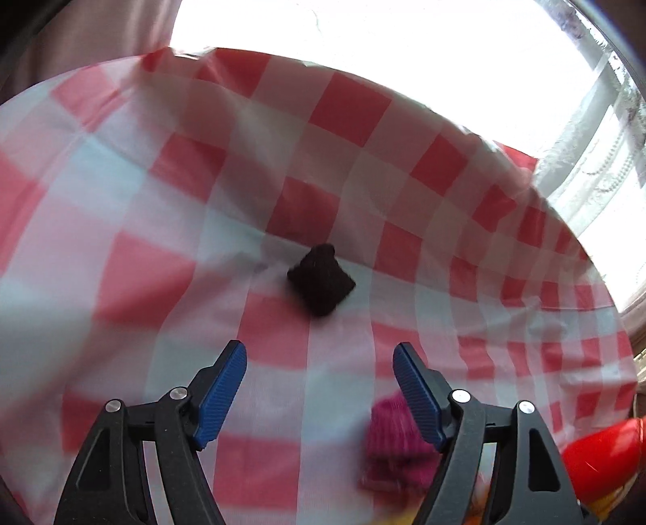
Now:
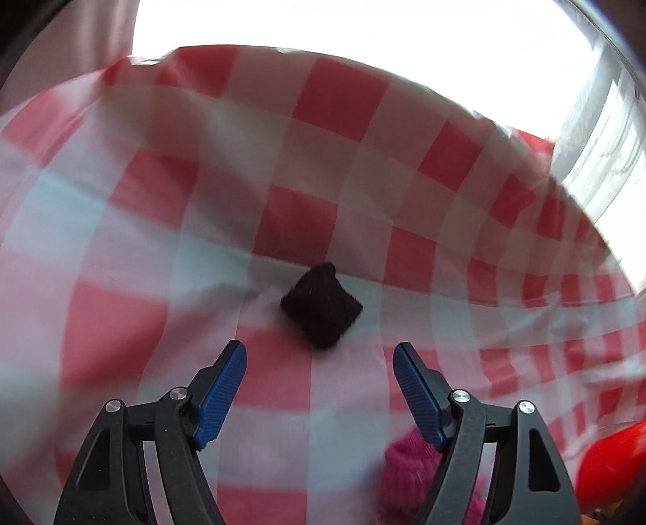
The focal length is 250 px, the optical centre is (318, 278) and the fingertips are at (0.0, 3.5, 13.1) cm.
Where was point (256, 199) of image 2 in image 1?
[273, 187]
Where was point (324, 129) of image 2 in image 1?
[334, 134]
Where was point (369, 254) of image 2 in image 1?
[363, 242]
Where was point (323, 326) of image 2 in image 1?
[323, 295]
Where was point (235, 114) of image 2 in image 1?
[261, 113]
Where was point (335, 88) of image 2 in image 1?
[346, 101]
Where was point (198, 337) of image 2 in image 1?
[215, 297]
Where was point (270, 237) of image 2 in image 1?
[281, 219]
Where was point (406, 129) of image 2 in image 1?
[403, 139]
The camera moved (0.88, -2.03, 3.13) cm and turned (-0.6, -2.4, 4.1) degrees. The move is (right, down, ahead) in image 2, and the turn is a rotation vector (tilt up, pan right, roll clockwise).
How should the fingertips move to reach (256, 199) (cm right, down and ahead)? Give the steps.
In image 1: (273, 187)
Lens distortion: small
With the camera's turn undone = (273, 187) rotated by (0.6, 2.4, -4.1) degrees = (277, 188)
Disparity in x = 277 - 256 = 21 px
Pixels from centre = 277 - 318 = -41 px
Depth = (focal length * move right - pixels from centre * move ahead) / disparity = (250 * 0.88 - (-41) * 3.13) / 21 = (220 - (-128.33)) / 21 = 348.33 / 21 = 16.6 cm
Right of the camera: about -4.4 cm
Down from the camera: about -5.6 cm
From the fingertips = (right, down, depth) - fingertips = (-4.4, -5.6, 16.6) - (0.0, 3.5, 13.1) = (-4.4, -9.1, 3.5) cm
Between the fingers? no
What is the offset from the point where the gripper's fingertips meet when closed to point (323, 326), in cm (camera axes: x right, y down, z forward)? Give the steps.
In image 1: (323, 295)
Lens distortion: small
With the camera's turn undone = (323, 295) rotated by (0.6, 2.4, -4.1) degrees = (335, 292)
Disparity in y = 292 - 326 = -34 px
Pixels from centre = 292 - 278 = 14 px
Depth = (focal length * move down - pixels from centre * move ahead) / disparity = (250 * (-2.03) - 14 * 3.13) / (-34) = (-507.5 - 43.82) / (-34) = -551.32 / (-34) = 16.2 cm
Right of the camera = (x - centre x) * depth / focal length = (323 - 318) * 16.2 / 250 = 0.3 cm
Down from the camera = (y - centre y) * depth / focal length = (326 - 278) * 16.2 / 250 = 3.1 cm
From the fingertips = (right, down, depth) - fingertips = (0.3, 3.1, 16.2) - (0.0, 3.5, 13.1) = (0.3, -0.4, 3.1) cm
Between the fingers? no
